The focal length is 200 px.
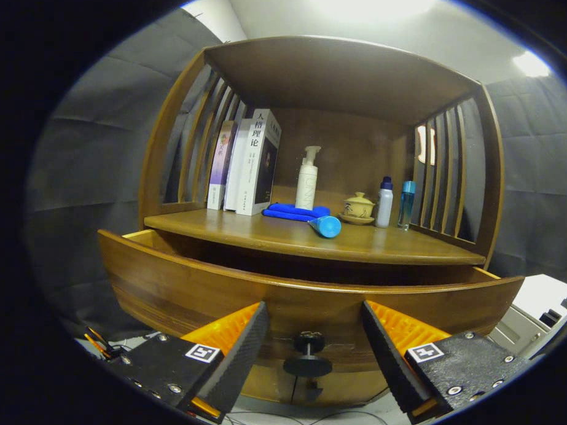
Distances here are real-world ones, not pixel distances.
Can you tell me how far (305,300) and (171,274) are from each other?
126mm

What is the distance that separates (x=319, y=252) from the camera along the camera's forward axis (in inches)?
8.58

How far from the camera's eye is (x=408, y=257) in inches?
7.89

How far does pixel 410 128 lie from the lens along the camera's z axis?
487mm

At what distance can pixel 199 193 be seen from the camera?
16.51 inches

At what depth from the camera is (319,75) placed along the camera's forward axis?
337 millimetres

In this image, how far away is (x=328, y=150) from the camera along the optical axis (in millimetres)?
539

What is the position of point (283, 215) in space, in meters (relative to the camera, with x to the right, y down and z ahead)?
(0.000, 0.008, 0.414)

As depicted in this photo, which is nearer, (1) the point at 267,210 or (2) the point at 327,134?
(1) the point at 267,210

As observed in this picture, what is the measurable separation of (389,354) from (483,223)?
292mm

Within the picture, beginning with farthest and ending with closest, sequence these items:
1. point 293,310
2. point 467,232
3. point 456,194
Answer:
point 456,194, point 467,232, point 293,310

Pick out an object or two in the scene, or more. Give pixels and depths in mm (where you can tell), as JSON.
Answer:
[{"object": "lidded cup", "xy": [359, 207], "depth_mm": 421}, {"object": "blue cloth", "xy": [295, 212], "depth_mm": 418}, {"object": "drawer knob", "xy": [308, 355]}, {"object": "countertop", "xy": [309, 241], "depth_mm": 253}, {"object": "pump bottle", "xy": [308, 179], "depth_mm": 448}]

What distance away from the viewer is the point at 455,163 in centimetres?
29.4

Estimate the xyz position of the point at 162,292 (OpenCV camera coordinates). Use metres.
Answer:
(-0.130, 0.090, 0.166)

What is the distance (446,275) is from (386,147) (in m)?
0.44

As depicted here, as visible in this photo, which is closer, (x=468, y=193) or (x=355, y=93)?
(x=468, y=193)

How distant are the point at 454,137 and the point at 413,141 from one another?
0.21 meters

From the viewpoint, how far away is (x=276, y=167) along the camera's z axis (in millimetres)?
564
